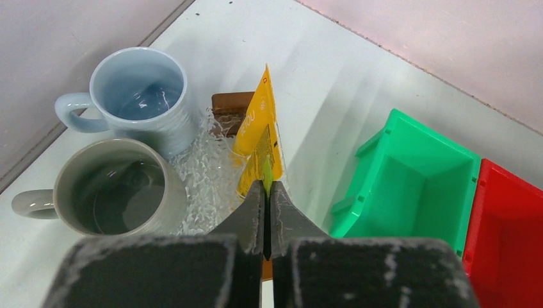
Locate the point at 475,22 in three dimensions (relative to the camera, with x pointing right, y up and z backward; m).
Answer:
(0.284, 0.185, -0.383)

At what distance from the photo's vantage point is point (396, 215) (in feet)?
1.182

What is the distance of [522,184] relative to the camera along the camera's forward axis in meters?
0.319

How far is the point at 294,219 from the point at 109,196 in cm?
28.4

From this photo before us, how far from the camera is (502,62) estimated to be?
1.344ft

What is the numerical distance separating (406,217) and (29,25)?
48.7 cm

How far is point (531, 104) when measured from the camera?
44.3 centimetres

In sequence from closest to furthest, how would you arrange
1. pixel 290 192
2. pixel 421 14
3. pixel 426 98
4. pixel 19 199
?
pixel 19 199 → pixel 290 192 → pixel 421 14 → pixel 426 98

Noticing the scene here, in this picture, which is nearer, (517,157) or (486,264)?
(486,264)

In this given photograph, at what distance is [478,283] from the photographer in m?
0.344

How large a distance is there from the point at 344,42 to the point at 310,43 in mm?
61

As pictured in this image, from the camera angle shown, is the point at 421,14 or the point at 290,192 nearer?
the point at 290,192

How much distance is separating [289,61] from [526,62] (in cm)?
34.2

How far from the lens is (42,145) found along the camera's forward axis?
1.197ft

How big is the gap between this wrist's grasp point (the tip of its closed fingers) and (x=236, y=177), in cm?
19.7

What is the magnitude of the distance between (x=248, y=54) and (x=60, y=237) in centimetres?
33.0

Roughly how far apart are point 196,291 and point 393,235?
36.9cm

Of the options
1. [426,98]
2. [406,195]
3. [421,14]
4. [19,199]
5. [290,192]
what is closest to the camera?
[19,199]

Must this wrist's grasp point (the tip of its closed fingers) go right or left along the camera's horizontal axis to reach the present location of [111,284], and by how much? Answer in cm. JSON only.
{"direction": "left", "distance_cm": 1.7}

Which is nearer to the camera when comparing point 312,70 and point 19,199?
point 19,199

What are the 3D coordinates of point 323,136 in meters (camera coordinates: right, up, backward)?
(0.070, 0.025, -0.388)

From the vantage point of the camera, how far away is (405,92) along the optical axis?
441 mm

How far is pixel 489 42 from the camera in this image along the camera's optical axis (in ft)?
1.297

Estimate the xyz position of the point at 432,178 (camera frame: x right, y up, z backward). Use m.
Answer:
(0.219, -0.033, -0.378)

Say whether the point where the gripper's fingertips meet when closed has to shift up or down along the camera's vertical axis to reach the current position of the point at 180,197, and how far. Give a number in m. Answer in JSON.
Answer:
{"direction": "down", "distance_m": 0.026}

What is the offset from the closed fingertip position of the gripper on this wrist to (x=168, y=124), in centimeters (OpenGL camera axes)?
(-10.3, 4.9, -12.6)

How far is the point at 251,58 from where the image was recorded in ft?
1.363
